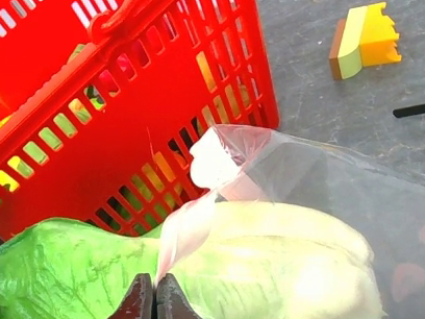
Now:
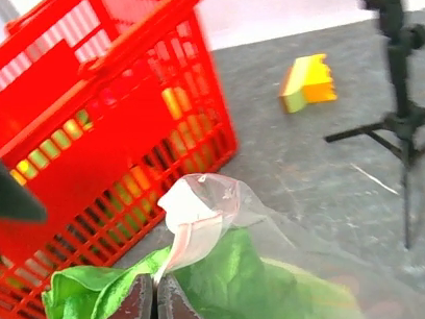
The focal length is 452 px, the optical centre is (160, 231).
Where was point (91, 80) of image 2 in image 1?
[104, 43]
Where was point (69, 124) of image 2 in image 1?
[75, 104]
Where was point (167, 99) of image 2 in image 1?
[201, 66]
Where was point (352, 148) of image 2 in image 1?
out of view
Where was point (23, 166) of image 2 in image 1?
[15, 163]
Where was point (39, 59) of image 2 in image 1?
[26, 16]
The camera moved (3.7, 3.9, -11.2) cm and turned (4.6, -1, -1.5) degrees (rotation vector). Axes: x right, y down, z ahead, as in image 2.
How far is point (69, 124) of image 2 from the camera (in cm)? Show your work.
In image 1: (75, 104)
Lens distortion: small
With the camera's turn undone = (75, 104) rotated by (-4.6, 1, 1.5) degrees = (87, 141)
Shift in x = 87 − 69 = 18 px
Pixels from centre = 87 − 160 = -73 px
Depth = (focal length × move right − pixels from centre × move ahead) / shift = (452 × 3.7 − (-73) × (-11.2)) / 18 = (1672.4 − 817.6) / 18 = 854.8 / 18 = 47.5 cm
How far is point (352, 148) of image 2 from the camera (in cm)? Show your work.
In image 1: out of view, so can't triangulate
Depth by eye ≈ 53.3 cm
